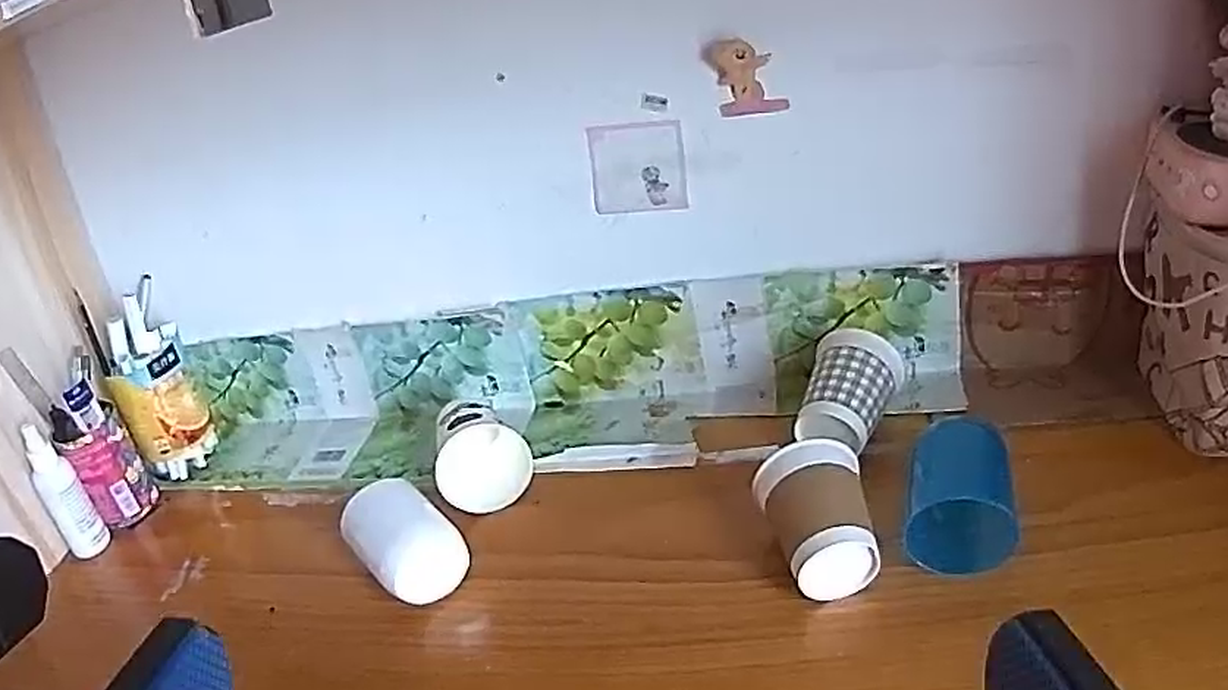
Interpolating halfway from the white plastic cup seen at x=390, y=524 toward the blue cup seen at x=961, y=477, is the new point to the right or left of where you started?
right
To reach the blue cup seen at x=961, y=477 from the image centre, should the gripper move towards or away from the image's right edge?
towards
